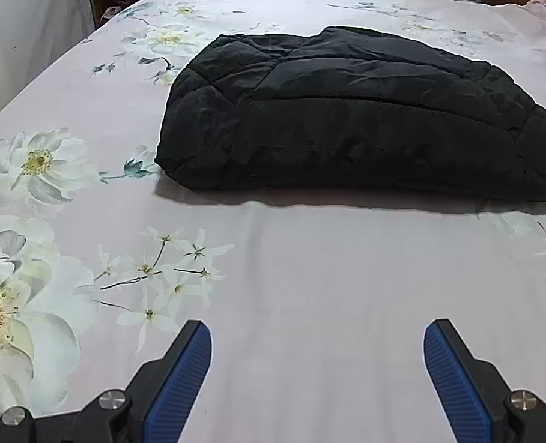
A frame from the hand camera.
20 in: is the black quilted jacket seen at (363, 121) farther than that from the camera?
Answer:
no
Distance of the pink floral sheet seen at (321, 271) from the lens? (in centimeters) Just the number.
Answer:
31.9
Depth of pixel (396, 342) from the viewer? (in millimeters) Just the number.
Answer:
272
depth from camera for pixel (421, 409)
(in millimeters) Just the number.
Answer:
234
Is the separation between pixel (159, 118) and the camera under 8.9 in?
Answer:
no
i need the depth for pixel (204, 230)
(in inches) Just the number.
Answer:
13.8
